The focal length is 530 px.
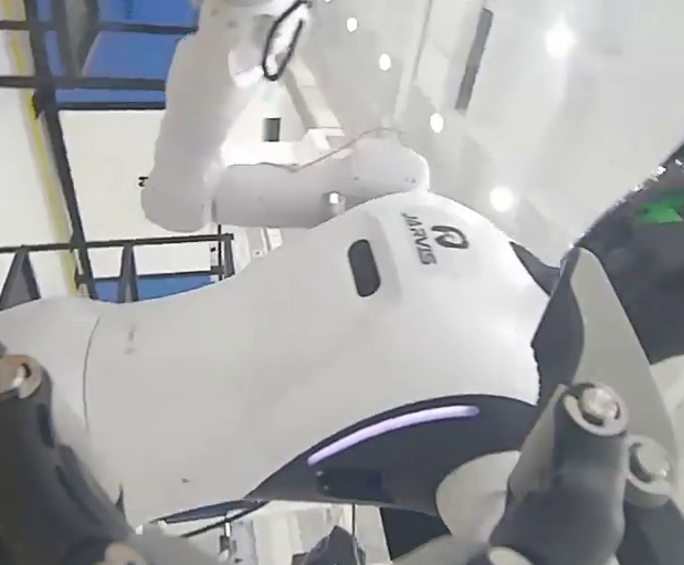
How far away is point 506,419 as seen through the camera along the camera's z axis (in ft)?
1.32

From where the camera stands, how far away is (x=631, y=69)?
424.8 cm

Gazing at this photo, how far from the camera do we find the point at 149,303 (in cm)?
52.9

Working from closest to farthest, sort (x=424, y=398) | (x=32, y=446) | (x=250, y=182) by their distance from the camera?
(x=32, y=446) < (x=424, y=398) < (x=250, y=182)

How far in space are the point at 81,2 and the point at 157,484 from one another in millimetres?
992

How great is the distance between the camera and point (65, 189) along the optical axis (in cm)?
329.0

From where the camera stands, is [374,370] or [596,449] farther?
[374,370]

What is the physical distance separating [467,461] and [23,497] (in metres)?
0.39

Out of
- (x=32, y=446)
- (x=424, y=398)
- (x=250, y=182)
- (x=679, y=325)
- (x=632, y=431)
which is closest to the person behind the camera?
(x=32, y=446)

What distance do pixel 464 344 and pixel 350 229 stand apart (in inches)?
6.35

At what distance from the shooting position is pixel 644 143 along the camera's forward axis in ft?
14.38

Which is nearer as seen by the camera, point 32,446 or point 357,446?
point 32,446

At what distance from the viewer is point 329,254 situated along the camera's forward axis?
1.621ft

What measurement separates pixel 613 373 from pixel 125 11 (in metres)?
3.32

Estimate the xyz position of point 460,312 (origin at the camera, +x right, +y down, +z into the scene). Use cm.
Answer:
(9.0, 2.2, 41.5)

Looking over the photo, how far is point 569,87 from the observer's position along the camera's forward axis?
4.62 m

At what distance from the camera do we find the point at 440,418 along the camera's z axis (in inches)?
15.95

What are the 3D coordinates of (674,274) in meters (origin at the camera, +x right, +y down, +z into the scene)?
(0.296, -0.007, 0.483)

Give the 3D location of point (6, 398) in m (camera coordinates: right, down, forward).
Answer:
(-0.048, 0.017, 0.074)

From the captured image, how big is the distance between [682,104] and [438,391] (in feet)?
15.57

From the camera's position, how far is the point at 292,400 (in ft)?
1.44

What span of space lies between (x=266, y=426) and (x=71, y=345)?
200 millimetres
